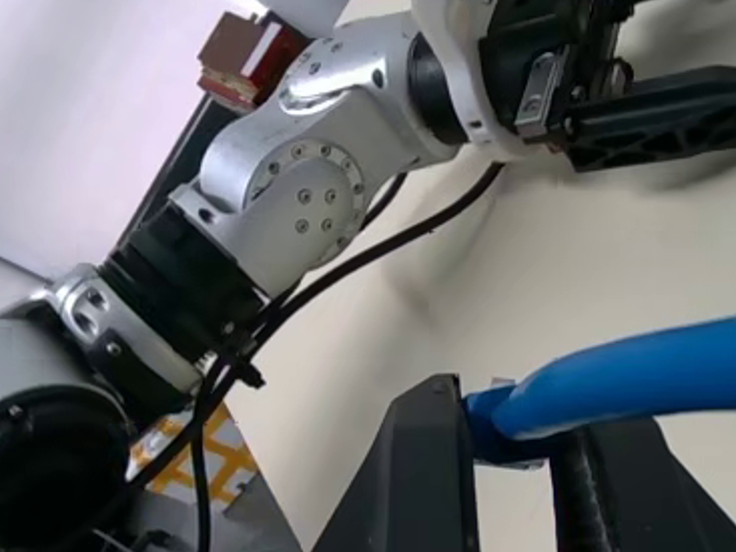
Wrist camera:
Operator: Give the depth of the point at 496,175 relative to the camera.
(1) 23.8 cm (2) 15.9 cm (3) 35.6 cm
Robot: 3
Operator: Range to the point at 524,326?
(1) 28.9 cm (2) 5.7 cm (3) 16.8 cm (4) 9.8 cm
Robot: 1
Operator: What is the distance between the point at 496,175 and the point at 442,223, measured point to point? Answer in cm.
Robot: 3.4 cm
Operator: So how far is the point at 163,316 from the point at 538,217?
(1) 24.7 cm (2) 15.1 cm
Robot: 2
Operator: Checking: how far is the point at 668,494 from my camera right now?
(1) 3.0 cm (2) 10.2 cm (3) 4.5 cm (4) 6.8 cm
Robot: 4
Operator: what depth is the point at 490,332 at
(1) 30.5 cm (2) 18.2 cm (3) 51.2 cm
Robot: 1
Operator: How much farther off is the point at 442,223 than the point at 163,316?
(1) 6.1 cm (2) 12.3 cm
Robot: 1
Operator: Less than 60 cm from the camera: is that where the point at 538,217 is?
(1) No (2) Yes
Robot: 2
